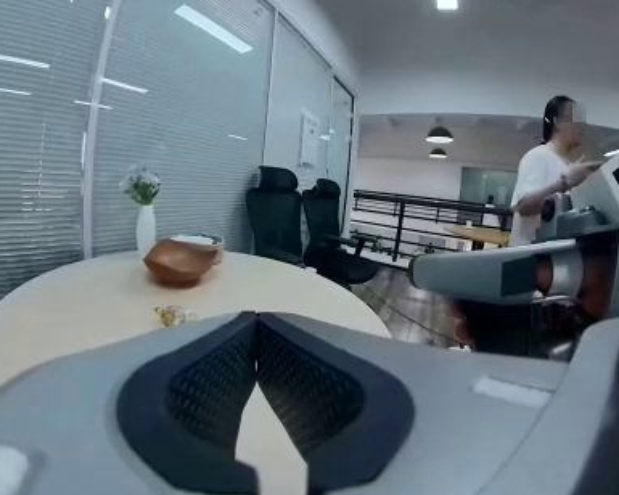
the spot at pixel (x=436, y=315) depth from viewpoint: 225.6 cm
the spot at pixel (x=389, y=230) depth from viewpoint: 380.2 cm
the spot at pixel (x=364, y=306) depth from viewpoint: 71.2 cm
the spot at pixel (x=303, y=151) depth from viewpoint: 199.3 cm
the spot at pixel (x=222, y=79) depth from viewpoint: 105.7 cm
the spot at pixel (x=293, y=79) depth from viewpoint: 165.0 cm
